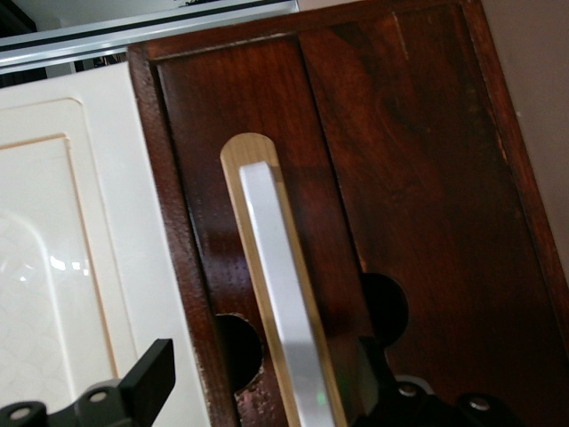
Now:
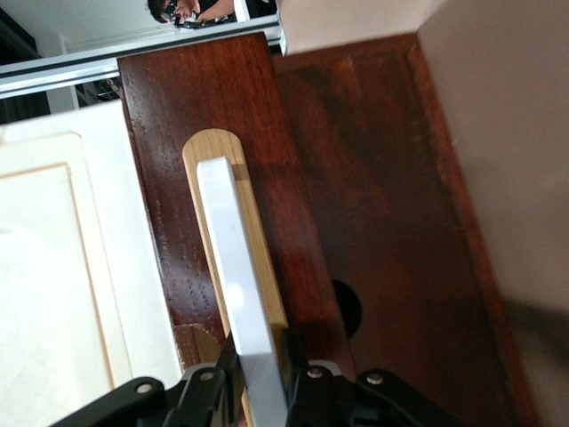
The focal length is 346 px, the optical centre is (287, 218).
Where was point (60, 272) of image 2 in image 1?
[58, 263]
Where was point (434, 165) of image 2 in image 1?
[493, 140]
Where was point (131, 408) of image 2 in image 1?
on the gripper
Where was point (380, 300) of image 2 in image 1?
[429, 297]
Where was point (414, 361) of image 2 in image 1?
[469, 368]
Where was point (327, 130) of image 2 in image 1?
[369, 98]
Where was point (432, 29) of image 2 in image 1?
out of view
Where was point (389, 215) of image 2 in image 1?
[441, 198]
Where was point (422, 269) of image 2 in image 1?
[479, 261]
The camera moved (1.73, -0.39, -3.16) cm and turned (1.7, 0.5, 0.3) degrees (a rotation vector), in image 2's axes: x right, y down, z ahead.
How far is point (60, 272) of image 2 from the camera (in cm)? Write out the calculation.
Match in image 1: (58, 263)
Lens distortion: small
Without the rotation = (58, 263) rotated by (-1.7, -0.5, -0.3) degrees = (53, 275)
Disparity in x = 53 − 60 = -7 px, too small to triangulate
Depth by eye ≈ 20.8 cm
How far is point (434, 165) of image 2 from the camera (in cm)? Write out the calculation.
Match in image 1: (493, 140)
Lens distortion: small
Without the rotation = (493, 140) rotated by (-1.7, -0.5, -0.3) degrees = (487, 150)
Disparity in x = 487 − 434 = 53 px
Pixels from centre = 487 − 287 = 200 px
Depth = (focal length × move right − pixels from centre × move ahead) ÷ disparity = (346 × 1.73 − 200 × (-3.16)) ÷ 53 = (598.58 − (-632)) ÷ 53 = 1230.58 ÷ 53 = 23.2 cm
